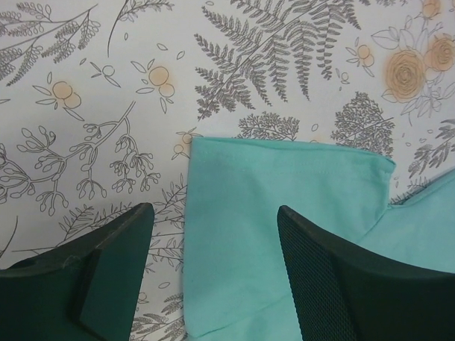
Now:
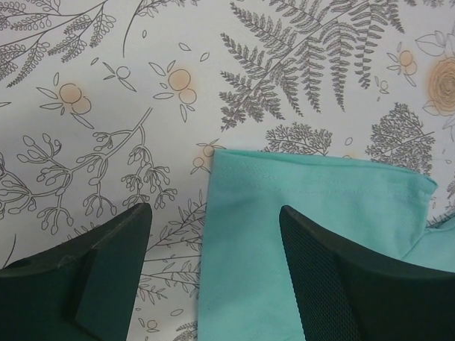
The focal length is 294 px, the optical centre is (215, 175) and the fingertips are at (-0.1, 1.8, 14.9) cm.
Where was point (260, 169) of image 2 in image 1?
[235, 154]
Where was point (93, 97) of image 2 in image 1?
[82, 93]
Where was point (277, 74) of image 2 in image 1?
[246, 69]
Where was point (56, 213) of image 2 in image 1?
[52, 197]
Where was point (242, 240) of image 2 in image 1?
[221, 219]
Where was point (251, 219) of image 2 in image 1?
[228, 199]
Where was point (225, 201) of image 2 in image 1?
[204, 183]
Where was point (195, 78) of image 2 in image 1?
[173, 74]
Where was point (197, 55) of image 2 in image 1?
[173, 54]
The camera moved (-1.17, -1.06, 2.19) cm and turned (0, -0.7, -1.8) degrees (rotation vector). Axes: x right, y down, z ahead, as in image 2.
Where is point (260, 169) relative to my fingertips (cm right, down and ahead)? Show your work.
Match in image 1: (235, 154)
Lens distortion: small
With the camera's turn undone = (235, 154) rotated by (0, 0.7, 1.8) degrees = (239, 155)
Shift in x = 239 - 260 = -21 px
Pixels from centre = 239 - 215 = 24 px
Depth = (focal length × move right - pixels from centre × move ahead) / shift = (294 × (-1.17) - 24 × 2.19) / (-21) = (-343.98 - 52.56) / (-21) = -396.54 / (-21) = 18.9 cm
Right of the camera = (x - centre x) × depth / focal length = (260 - 215) × 18.9 / 294 = 2.9 cm
Down from the camera = (y - centre y) × depth / focal length = (169 - 175) × 18.9 / 294 = -0.4 cm
Offset = (right, down, depth) - fingertips = (2.9, -0.4, 18.9) - (-0.1, 1.8, 14.9) = (3.0, -2.2, 4.0) cm
Would closing now pinch that exact spot? no
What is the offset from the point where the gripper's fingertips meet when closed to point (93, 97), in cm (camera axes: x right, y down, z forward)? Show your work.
Match in image 1: (82, 93)
Lens distortion: small
With the camera's turn undone = (82, 93) rotated by (0, 0.7, 1.8) degrees = (89, 89)
Shift in y = 89 - 97 = -8 px, too small to triangulate
Depth by eye ≈ 15.4 cm
Right of the camera = (x - centre x) × depth / focal length = (93 - 215) × 15.4 / 294 = -6.4 cm
Down from the camera = (y - centre y) × depth / focal length = (97 - 175) × 15.4 / 294 = -4.1 cm
Offset = (right, down, depth) - fingertips = (-6.4, -4.1, 15.4) - (-0.1, 1.8, 14.9) = (-6.3, -5.9, 0.5) cm
Would closing now pinch that exact spot? no
